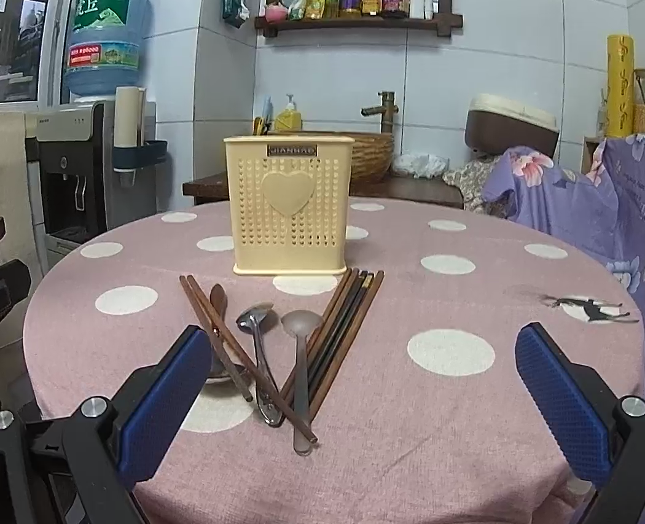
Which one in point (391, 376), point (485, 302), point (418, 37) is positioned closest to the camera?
point (391, 376)

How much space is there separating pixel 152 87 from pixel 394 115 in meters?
0.856

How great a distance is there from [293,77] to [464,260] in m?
1.127

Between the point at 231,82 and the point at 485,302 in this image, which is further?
the point at 231,82

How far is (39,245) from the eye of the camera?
3.357ft

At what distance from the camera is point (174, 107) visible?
3.474 feet

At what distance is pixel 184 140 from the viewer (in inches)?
42.73

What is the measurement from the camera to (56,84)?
38.28 inches

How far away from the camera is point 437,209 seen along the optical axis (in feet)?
2.542

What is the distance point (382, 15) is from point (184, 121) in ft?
2.434

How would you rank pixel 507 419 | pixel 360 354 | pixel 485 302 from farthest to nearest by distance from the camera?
pixel 485 302 > pixel 360 354 > pixel 507 419

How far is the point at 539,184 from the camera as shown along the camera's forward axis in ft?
2.495

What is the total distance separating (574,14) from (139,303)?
5.087 feet

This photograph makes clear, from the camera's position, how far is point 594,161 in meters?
0.911

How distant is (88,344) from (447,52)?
133.5 cm

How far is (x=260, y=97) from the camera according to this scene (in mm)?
1373

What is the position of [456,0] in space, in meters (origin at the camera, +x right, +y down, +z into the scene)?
(0.460, -0.925, 1.049)

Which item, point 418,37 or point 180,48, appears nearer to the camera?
point 180,48

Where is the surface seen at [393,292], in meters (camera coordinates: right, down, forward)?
(0.075, 0.033, 0.398)

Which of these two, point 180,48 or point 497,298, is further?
point 180,48

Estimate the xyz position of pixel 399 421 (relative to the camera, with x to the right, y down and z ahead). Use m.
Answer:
(0.045, 0.100, 0.216)

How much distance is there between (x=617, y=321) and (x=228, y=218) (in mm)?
624

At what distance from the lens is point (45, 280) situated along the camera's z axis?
384 millimetres
